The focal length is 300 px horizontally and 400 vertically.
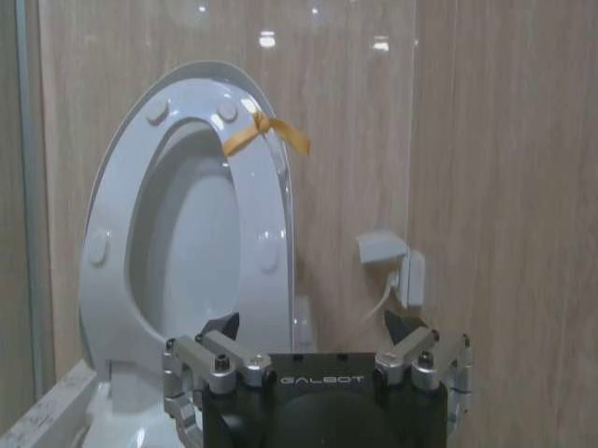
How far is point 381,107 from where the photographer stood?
830 mm

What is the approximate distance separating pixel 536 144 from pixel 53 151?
3.771 feet

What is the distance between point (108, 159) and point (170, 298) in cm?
21.8

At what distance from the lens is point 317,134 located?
2.771 ft

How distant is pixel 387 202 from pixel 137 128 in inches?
24.65

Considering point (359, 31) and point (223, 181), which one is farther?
point (359, 31)

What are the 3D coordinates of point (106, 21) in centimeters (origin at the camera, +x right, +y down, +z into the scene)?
(-54.6, -44.1, 85.9)

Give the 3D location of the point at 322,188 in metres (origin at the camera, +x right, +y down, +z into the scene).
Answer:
(0.070, -0.084, 0.857)

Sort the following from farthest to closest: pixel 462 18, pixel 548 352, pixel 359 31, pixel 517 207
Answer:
pixel 359 31 → pixel 462 18 → pixel 517 207 → pixel 548 352

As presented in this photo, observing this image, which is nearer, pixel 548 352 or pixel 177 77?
pixel 548 352

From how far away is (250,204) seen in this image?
0.505m

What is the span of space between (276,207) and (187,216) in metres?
0.202

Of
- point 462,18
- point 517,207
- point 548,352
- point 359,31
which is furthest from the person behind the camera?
point 359,31

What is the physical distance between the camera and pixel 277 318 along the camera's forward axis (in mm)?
490

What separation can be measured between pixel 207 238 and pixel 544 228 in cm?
52.7

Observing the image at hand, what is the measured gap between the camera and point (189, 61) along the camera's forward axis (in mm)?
846

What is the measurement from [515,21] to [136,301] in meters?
0.678

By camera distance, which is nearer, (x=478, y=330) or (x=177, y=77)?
(x=478, y=330)

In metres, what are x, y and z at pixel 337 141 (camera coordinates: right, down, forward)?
(0.111, -0.181, 0.844)

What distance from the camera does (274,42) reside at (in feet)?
2.728

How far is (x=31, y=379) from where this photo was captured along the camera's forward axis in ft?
2.951

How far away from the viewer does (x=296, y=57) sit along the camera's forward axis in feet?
2.726

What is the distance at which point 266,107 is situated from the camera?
0.549 metres
